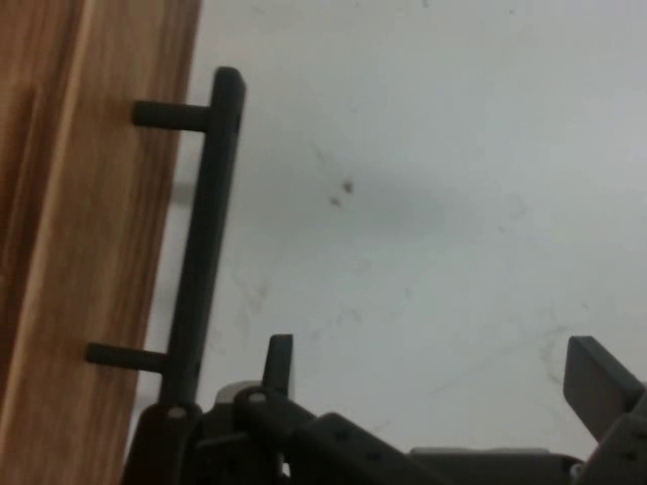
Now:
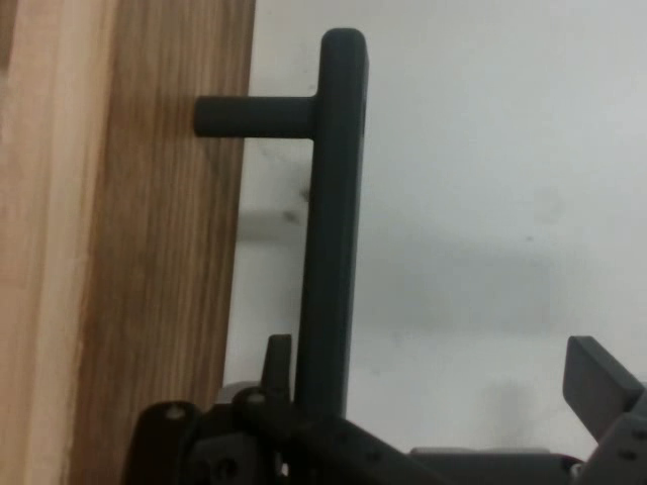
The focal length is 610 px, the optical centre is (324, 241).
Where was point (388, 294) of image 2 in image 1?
[402, 259]
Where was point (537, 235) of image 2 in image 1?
[507, 225]
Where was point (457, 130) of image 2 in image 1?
[457, 149]
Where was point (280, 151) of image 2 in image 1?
[330, 154]
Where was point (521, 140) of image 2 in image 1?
[501, 160]
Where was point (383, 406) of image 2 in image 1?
[393, 336]
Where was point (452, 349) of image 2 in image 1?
[444, 299]
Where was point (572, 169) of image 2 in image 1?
[534, 182]
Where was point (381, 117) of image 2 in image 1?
[404, 136]
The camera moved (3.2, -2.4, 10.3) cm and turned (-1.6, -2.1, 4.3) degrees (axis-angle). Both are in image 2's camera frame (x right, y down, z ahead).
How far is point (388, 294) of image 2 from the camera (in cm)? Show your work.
In image 1: (402, 259)
Lens distortion: small
Corrected for the turn = (402, 259) rotated by (1.6, 2.1, -4.3) degrees = (425, 235)
Parallax in y = 235 - 294 = -59 px
Pixels from centre = 235 - 241 = -6 px
Depth = (focal length · move down - pixels from centre · move ahead) / parallax = (610 · (-2.4) - (-6) · 10.3) / (-59) = (-1464 - (-61.8)) / (-59) = -1402.2 / (-59) = 23.8 cm
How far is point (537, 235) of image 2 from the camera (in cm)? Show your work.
In image 1: (507, 225)
Lens distortion: small
Corrected for the turn = (507, 225) rotated by (1.6, 2.1, -4.3) degrees = (530, 193)
Parallax in y = 193 - 235 = -42 px
Pixels from centre = 193 - 241 = -48 px
Depth = (focal length · move down - pixels from centre · move ahead) / parallax = (610 · (-2.4) - (-48) · 10.3) / (-42) = (-1464 - (-494.4)) / (-42) = -969.6 / (-42) = 23.1 cm
